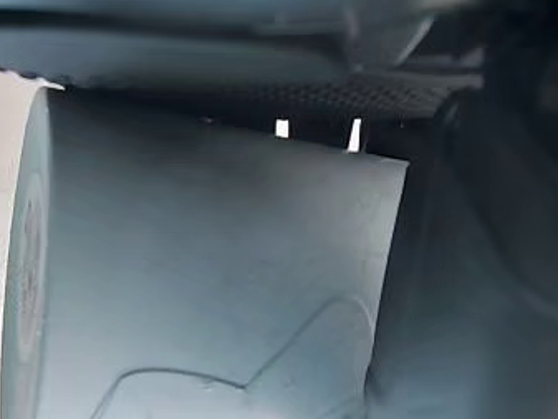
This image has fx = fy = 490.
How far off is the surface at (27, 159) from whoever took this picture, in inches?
3.0 in

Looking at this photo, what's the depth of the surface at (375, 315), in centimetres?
7.4 cm

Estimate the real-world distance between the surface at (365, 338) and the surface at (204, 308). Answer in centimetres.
2.5 cm

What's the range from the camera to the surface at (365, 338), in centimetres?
7.6 cm

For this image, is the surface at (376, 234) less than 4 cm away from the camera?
no

